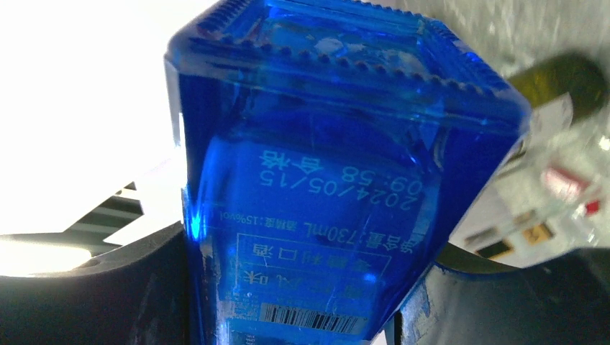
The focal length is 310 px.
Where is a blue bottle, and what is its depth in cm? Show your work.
Location: (350, 122)
Opposite edges: (187, 172), (492, 172)
Size in pixels = 492 - 187 = 305 px
Actual size ≈ 6.1 cm
Depth = focal length * actual size / size in pixels = 310 * 6.1 / 305 = 6.2 cm
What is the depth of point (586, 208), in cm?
37.1
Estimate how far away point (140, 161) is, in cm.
83.1
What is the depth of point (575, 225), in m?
0.414
